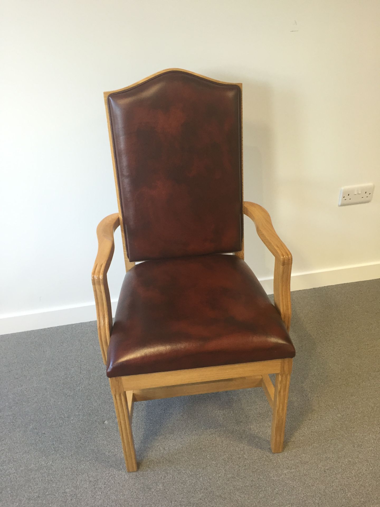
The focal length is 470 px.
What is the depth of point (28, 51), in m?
1.735
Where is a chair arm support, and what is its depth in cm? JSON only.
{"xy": [101, 280], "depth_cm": 134.2}
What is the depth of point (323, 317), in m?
2.171
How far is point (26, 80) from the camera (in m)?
1.776
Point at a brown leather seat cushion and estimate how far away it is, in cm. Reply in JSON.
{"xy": [193, 317], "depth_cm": 138.9}
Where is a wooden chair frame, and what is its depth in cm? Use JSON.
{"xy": [195, 376], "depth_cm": 138.8}
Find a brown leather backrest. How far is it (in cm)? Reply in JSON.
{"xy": [177, 165], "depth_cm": 162.5}
